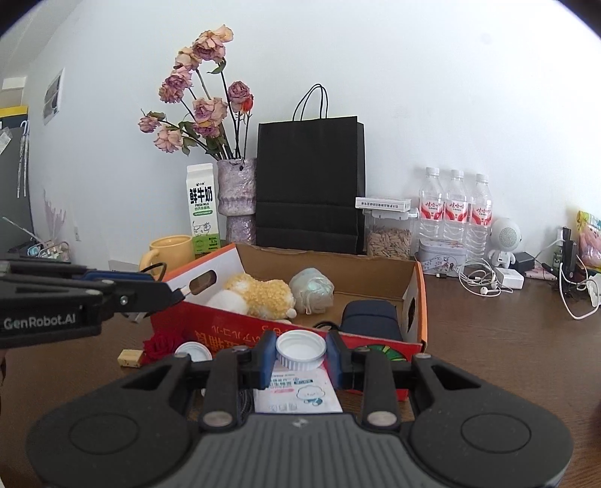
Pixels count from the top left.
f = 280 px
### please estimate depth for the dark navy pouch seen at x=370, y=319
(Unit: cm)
The dark navy pouch seen at x=370, y=319 sits about 30.7 centimeters away.

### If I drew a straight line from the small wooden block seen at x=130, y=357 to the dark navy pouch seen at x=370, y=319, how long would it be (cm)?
My estimate is 28.4 centimeters.

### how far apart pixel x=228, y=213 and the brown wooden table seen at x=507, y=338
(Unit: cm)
Somewhere around 65.0 centimeters.

